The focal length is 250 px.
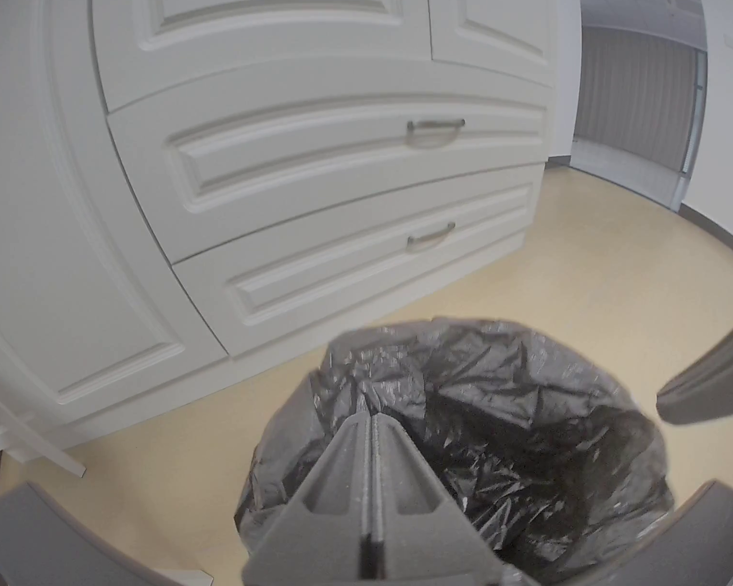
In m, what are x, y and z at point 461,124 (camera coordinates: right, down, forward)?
(0.147, -0.263, 0.329)

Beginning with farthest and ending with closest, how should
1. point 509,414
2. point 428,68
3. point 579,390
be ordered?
point 428,68
point 509,414
point 579,390

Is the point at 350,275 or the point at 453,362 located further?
the point at 350,275

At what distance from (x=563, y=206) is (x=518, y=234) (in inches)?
24.27

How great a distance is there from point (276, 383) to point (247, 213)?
11.79 inches

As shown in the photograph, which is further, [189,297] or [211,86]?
[189,297]

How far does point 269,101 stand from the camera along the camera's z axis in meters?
0.216

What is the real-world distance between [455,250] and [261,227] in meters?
0.386

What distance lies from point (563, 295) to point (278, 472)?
2.206 ft

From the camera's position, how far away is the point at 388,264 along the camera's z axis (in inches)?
17.28

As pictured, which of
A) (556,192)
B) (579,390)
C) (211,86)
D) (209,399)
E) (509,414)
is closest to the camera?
(579,390)

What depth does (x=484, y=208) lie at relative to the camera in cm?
48.1

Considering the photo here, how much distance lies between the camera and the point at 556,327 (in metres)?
0.444

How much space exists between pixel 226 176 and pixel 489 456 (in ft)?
1.234

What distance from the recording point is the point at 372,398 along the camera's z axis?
0.453 ft

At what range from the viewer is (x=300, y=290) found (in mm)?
376

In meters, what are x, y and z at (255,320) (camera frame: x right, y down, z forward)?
(-0.170, 0.043, 0.364)

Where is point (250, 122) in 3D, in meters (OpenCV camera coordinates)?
(-0.125, -0.182, 0.220)

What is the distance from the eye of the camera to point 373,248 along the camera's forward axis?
40.1cm

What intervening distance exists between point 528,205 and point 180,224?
73.6 centimetres

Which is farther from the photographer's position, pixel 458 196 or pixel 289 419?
pixel 458 196

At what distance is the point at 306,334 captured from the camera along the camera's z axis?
44.1cm

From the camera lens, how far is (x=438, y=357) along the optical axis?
154 millimetres
